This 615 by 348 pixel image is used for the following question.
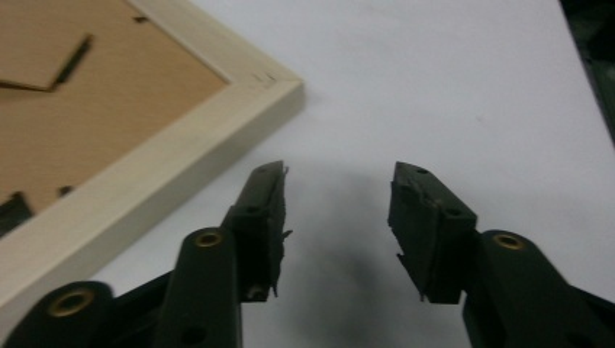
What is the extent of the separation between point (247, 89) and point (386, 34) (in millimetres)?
98

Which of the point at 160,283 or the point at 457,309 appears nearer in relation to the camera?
the point at 160,283

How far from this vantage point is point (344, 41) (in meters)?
0.185

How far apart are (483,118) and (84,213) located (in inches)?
7.00

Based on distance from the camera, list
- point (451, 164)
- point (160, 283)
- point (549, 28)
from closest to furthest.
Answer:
1. point (160, 283)
2. point (451, 164)
3. point (549, 28)

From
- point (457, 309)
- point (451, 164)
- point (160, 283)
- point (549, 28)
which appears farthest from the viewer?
point (549, 28)

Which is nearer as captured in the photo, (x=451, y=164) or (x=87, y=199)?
(x=87, y=199)

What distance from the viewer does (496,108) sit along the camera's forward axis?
0.157 m

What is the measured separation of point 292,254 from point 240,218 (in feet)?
0.182

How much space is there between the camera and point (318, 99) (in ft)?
0.533

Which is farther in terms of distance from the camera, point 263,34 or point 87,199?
point 263,34

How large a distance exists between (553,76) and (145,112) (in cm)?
20.8

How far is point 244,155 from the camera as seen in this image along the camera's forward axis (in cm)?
14.5

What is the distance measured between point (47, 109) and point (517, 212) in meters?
0.210

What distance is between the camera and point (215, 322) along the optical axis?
0.159 feet

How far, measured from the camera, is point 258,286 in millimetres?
76

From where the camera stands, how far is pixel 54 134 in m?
0.136

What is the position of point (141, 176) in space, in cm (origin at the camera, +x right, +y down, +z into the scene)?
(-6.4, 0.1, 12.2)

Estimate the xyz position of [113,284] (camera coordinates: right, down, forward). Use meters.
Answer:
(-0.073, 0.042, 0.118)

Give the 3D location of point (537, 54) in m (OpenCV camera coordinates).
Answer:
(0.130, -0.067, 0.176)

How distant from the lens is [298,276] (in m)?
0.118

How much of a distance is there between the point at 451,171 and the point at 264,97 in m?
0.089

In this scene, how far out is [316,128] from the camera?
15.3 centimetres
